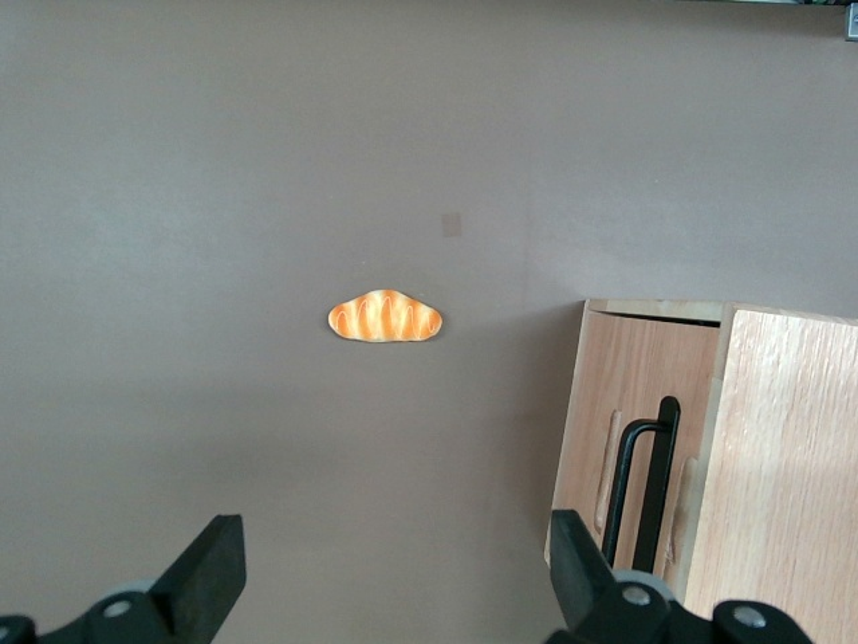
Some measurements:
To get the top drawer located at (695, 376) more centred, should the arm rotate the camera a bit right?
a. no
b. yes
b. yes
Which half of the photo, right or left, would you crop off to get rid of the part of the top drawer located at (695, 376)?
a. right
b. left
a. right
